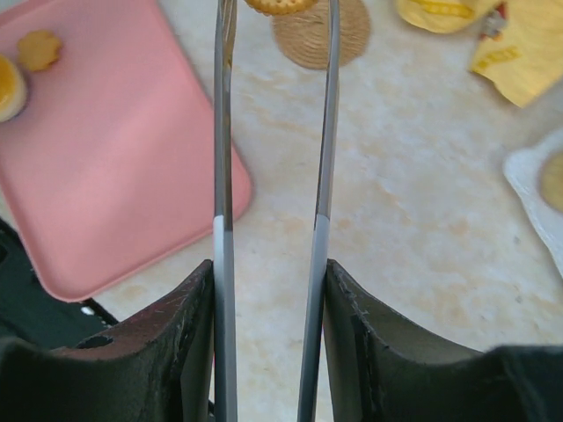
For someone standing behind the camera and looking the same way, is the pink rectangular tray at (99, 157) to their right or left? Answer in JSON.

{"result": "left"}

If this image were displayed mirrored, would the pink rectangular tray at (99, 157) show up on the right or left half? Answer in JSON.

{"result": "right"}

